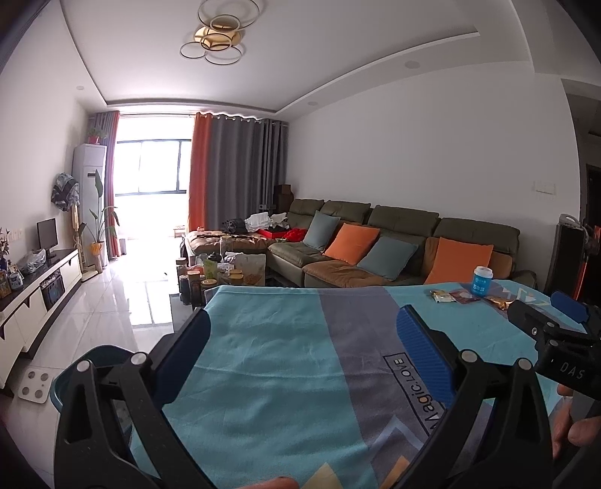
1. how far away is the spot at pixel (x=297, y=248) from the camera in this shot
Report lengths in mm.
2346
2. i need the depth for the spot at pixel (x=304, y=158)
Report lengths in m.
3.526
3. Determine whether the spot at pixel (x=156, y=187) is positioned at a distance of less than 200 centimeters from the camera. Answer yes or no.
No.
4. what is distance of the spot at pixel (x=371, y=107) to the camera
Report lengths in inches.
91.8
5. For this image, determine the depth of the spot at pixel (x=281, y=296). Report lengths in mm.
464
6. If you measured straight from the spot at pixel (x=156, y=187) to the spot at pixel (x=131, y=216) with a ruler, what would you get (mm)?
716
